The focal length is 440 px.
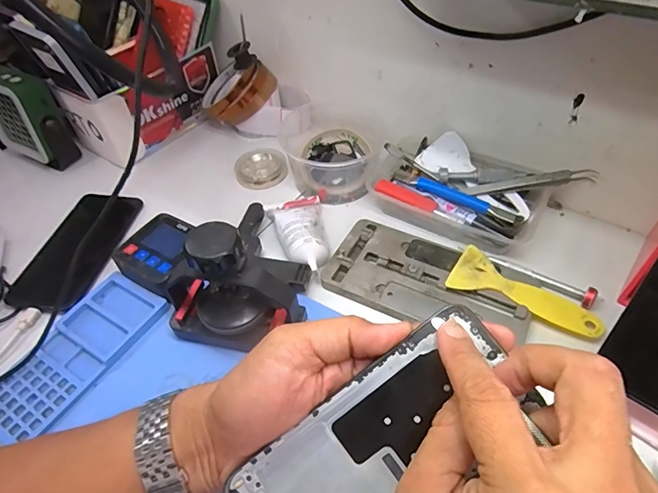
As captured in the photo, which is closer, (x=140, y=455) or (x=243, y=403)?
(x=243, y=403)

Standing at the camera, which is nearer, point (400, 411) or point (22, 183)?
point (400, 411)

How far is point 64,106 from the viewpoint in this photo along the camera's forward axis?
541mm

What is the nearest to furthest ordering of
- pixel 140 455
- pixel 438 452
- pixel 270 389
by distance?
pixel 438 452, pixel 270 389, pixel 140 455

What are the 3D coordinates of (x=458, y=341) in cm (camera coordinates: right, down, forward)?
(6.2, 4.5, 20.9)

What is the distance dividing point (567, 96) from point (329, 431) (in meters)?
0.355

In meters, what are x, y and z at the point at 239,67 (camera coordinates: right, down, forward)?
(-0.109, -0.220, 0.540)

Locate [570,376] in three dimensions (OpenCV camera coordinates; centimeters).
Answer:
(9.4, 5.1, 17.1)

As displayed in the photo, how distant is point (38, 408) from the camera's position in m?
0.341

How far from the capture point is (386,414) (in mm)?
227

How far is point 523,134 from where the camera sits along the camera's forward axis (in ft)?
1.441

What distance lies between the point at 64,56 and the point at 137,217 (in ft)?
0.587

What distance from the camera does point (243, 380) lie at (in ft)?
0.715

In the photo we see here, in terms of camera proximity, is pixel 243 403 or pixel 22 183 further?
pixel 22 183

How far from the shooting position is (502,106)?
43.5 cm

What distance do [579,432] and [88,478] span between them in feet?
0.804

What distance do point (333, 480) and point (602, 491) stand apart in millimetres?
125

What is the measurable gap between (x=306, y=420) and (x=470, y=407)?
91mm

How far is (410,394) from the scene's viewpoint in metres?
0.228

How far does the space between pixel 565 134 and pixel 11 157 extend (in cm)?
67.6

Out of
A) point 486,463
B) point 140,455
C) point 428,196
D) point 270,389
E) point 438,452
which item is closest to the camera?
point 486,463

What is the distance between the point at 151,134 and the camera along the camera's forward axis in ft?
1.847

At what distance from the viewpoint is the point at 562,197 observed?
45.7 centimetres
